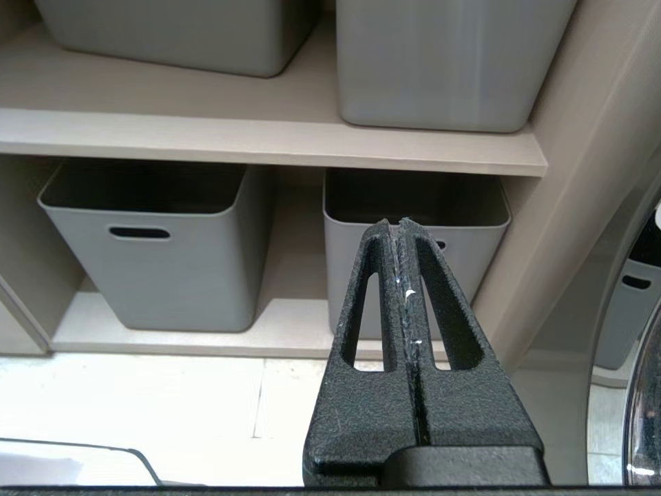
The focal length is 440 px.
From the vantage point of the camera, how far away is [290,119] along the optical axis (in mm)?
555

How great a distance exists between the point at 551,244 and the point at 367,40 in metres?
0.32

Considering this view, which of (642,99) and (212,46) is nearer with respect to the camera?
(642,99)

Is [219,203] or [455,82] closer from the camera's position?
[455,82]

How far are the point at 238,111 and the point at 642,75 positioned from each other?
1.415 feet

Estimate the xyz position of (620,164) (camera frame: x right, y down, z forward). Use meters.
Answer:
(0.291, -0.084, 0.430)

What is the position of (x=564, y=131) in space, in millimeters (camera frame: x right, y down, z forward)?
(253, -127, 468)

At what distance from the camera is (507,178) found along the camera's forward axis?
2.033 feet

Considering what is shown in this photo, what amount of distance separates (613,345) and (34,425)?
827 millimetres

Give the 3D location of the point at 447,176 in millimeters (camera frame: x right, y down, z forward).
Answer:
(225, -140, 857)

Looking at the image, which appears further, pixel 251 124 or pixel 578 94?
pixel 251 124

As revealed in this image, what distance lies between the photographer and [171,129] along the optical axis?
20.91 inches

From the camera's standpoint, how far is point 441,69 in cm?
47.6

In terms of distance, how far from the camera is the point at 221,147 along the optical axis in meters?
0.51

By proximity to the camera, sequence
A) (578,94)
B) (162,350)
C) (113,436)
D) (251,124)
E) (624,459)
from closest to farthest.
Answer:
1. (624,459)
2. (578,94)
3. (251,124)
4. (113,436)
5. (162,350)

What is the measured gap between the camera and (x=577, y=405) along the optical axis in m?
0.44

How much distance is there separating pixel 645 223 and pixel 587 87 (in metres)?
0.17

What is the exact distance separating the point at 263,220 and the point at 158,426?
0.39 m

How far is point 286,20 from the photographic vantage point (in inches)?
23.14

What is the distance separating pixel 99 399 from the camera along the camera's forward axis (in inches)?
30.11

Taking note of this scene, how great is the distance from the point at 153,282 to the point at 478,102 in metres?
0.53

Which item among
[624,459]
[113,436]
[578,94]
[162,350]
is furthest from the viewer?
[162,350]

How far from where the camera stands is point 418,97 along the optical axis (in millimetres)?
503
